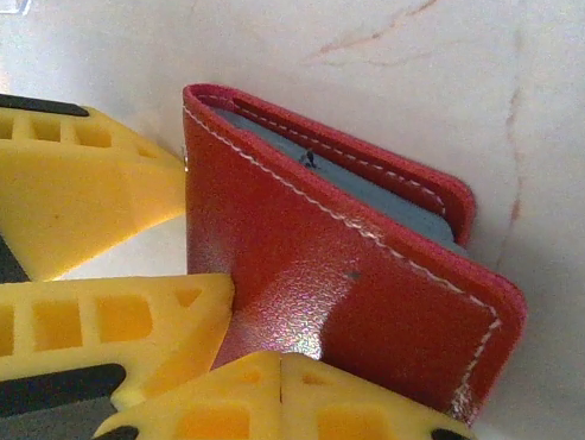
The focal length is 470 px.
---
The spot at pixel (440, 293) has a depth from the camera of 6.6 cm.
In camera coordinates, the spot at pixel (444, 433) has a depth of 6.4 cm.
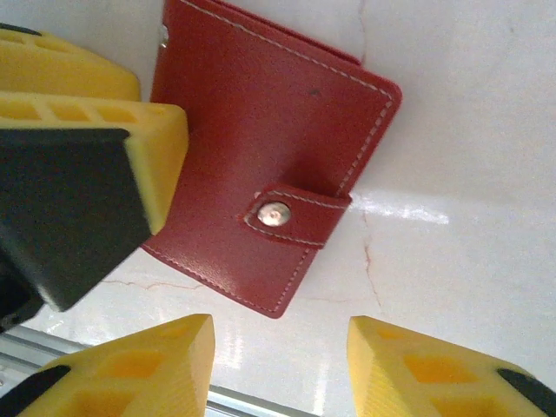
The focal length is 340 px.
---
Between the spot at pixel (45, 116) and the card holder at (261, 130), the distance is 6.1 cm.
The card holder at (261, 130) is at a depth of 11.5 cm.
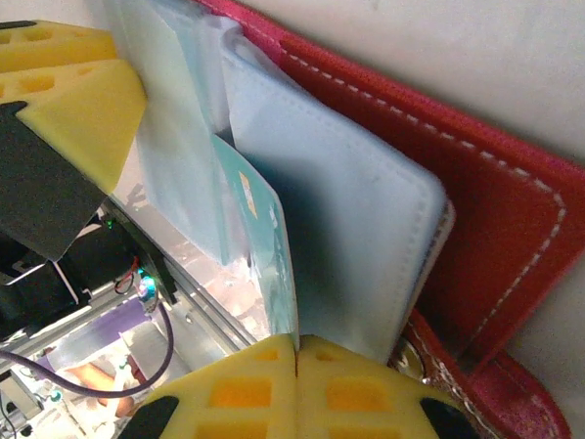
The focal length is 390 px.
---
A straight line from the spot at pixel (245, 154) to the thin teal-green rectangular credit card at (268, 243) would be 2.3 cm long.
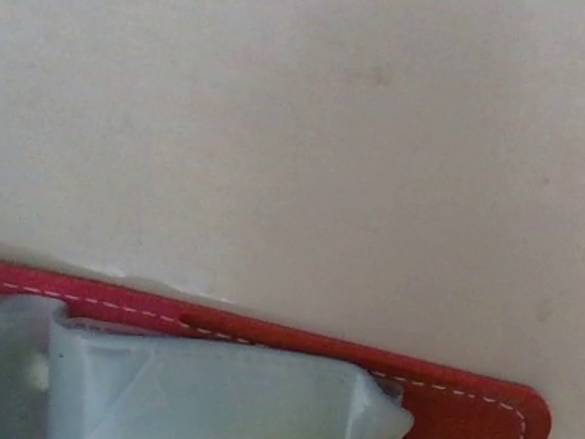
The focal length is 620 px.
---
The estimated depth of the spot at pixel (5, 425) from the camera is 9.0 cm.
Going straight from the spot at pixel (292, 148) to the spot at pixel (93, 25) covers 3.1 cm.
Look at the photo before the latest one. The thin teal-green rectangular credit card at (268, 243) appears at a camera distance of 9.3 cm.
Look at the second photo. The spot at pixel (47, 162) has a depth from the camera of 7.2 cm.
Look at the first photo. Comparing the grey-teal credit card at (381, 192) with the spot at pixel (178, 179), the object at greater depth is the spot at pixel (178, 179).
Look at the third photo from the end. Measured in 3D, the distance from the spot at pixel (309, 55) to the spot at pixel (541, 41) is 6.5 cm.
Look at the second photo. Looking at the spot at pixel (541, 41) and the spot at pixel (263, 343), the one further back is the spot at pixel (263, 343).
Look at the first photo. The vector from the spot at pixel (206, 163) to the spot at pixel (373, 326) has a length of 5.0 cm.
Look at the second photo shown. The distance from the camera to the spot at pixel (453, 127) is 11.1 cm.
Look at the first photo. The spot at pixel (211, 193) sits 10.4 cm from the camera.
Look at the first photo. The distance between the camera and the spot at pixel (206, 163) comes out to 10.2 cm.
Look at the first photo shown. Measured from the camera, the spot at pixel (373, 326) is 7.8 cm away.
